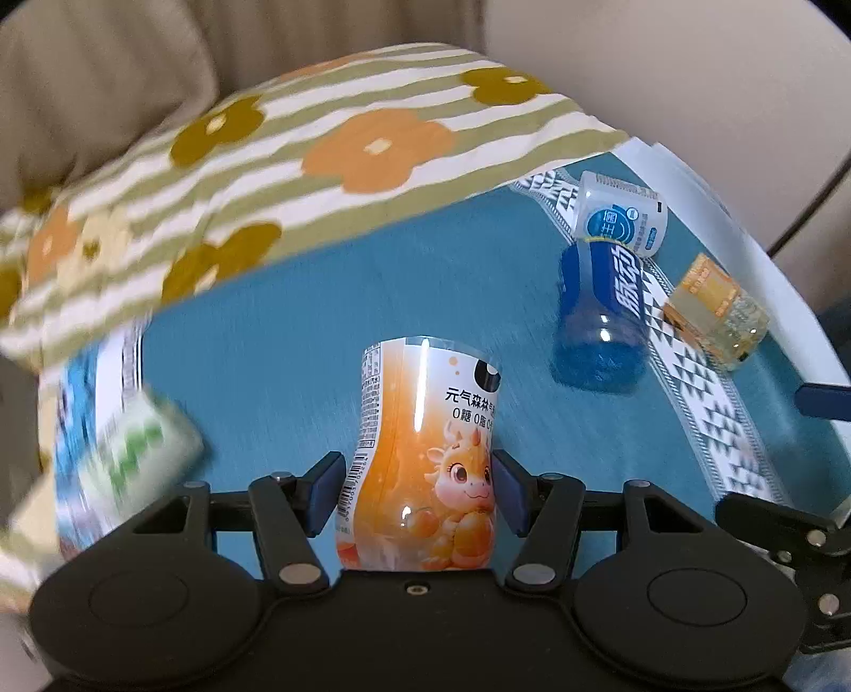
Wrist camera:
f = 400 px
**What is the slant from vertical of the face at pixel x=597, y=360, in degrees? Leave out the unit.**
4

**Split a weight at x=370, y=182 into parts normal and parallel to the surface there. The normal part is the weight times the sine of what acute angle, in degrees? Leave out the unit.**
87

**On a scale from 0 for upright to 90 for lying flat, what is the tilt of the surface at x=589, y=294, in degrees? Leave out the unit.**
56

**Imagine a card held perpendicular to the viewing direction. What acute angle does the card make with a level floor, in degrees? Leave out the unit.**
29

